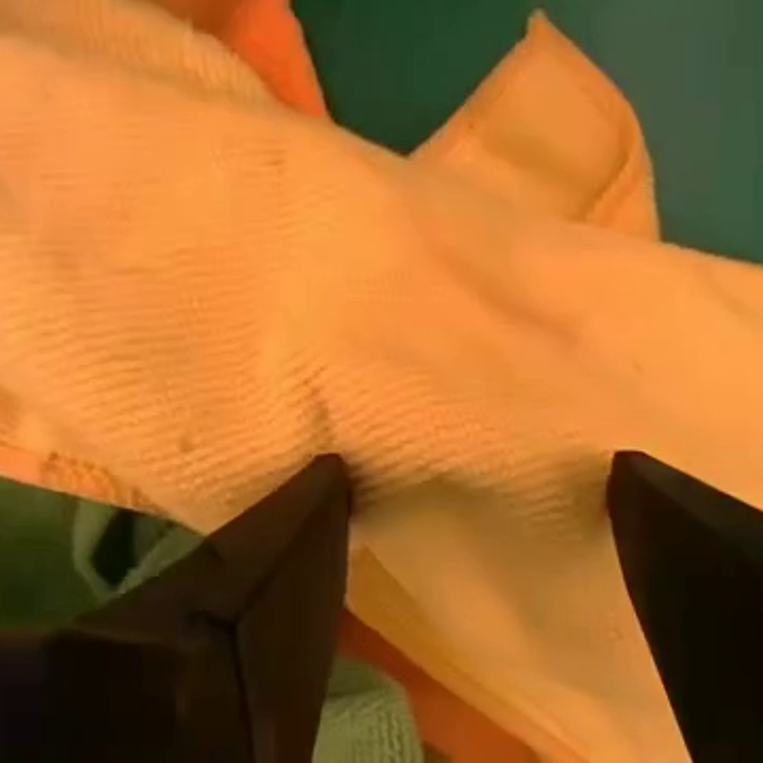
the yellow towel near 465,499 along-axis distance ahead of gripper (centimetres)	0.5
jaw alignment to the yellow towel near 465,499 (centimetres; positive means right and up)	[-0.1, -0.3]
